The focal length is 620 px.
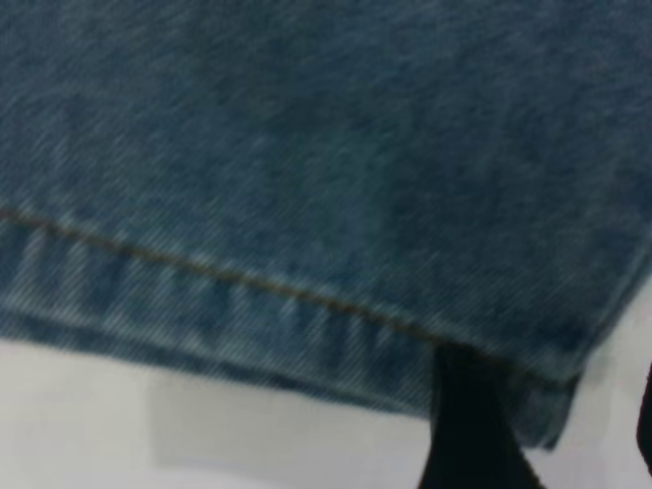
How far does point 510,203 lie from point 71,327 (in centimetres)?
9.0

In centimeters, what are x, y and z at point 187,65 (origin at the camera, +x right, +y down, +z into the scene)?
(-2.7, -3.5, 11.8)

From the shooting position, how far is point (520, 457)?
0.274 feet

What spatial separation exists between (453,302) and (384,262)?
16mm

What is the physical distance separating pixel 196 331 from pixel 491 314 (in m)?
0.059

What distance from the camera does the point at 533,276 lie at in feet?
0.407

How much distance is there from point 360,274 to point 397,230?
0.46 inches

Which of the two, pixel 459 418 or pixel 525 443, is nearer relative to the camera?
pixel 459 418

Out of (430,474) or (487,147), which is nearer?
(430,474)

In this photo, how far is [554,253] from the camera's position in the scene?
124 millimetres

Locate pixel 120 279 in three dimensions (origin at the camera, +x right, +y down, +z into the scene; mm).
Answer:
(-41, 5, 123)

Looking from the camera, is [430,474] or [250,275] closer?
[430,474]

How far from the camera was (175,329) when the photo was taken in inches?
4.88

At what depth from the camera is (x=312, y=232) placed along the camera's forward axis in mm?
124

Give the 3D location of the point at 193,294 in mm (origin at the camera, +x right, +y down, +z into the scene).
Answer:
(-28, 8, 124)

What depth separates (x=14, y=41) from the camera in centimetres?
11.6

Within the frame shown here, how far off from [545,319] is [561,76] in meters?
0.047

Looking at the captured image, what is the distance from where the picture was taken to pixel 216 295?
12.4 centimetres

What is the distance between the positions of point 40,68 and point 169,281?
0.151 ft

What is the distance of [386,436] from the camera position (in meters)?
0.140

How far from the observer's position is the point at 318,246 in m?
0.124
